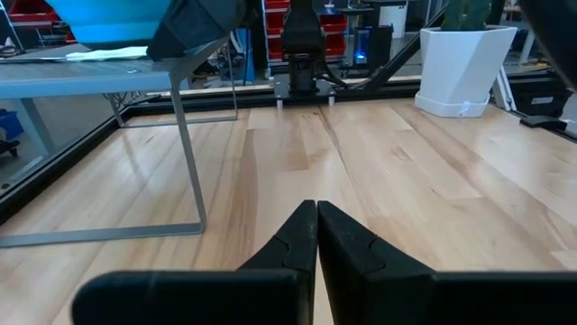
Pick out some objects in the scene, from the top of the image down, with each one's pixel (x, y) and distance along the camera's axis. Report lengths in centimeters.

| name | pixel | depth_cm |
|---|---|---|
| bright blue bowl | [96, 24] | 31.3 |
| white plant pot | [461, 69] | 46.9 |

